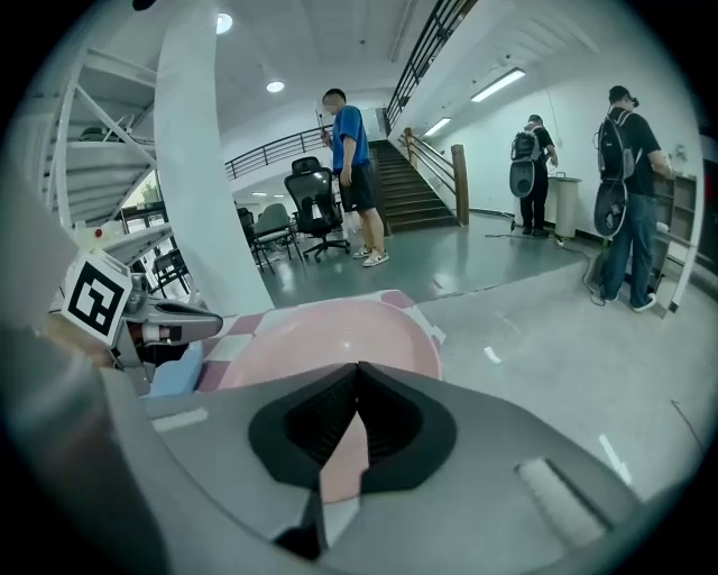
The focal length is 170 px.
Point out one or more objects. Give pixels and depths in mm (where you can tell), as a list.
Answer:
- blue plate (173,371)
- pink plate (325,337): 181 mm

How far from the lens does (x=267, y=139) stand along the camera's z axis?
4448 mm

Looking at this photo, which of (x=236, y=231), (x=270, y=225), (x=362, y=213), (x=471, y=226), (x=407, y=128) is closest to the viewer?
(x=236, y=231)

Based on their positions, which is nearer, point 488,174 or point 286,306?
point 286,306

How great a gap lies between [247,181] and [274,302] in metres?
6.18

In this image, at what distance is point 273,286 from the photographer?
1.60 metres

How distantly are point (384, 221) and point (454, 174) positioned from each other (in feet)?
4.43

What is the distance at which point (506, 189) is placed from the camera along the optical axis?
2350mm

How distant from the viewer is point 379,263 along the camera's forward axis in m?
1.56

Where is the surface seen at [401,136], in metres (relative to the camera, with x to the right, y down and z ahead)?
(1.149, -3.953, 3.774)

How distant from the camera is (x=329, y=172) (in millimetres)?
1598

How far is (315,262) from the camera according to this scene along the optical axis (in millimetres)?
1980

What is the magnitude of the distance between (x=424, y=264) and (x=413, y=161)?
143.38 inches

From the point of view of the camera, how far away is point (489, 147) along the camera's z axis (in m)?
2.32

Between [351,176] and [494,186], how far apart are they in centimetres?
330.3

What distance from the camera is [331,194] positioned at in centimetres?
176.5

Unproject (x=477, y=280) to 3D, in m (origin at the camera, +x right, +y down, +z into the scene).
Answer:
(0.783, 0.004, 0.992)
